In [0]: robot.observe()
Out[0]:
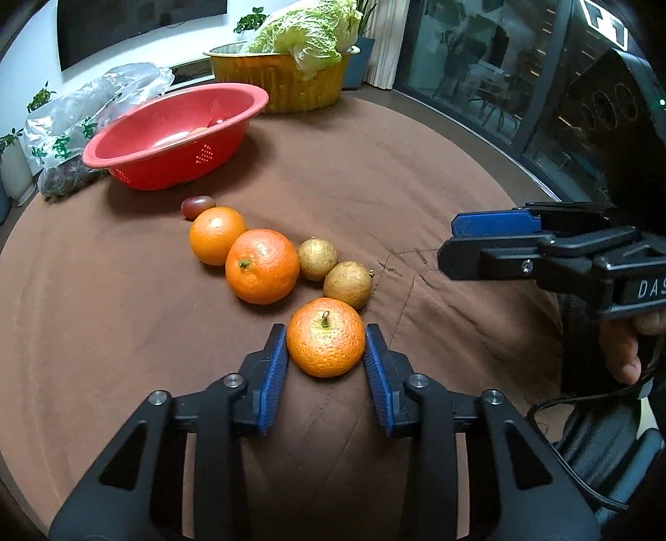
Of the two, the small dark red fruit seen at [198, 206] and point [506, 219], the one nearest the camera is point [506, 219].
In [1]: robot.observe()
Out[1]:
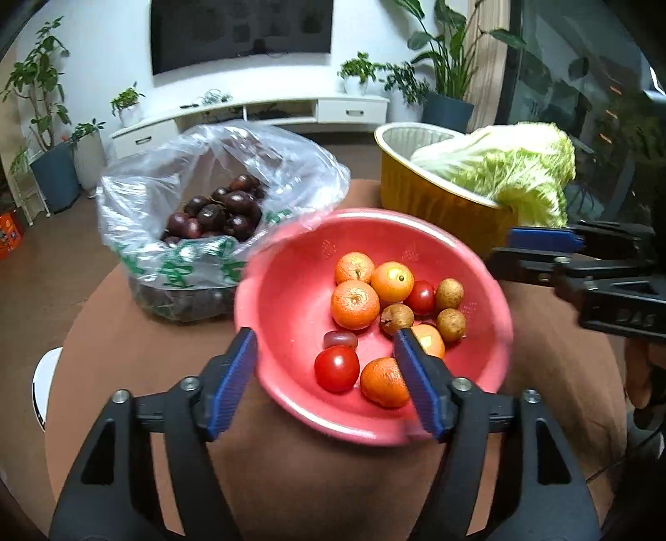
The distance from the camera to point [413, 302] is 8 inches.
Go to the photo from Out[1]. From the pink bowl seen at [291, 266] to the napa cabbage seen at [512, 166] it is 9 inches.
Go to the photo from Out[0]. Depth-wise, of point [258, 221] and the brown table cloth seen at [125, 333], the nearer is the brown table cloth seen at [125, 333].
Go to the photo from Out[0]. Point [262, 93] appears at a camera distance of 8 inches.
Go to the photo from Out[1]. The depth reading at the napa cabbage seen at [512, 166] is 7 inches.
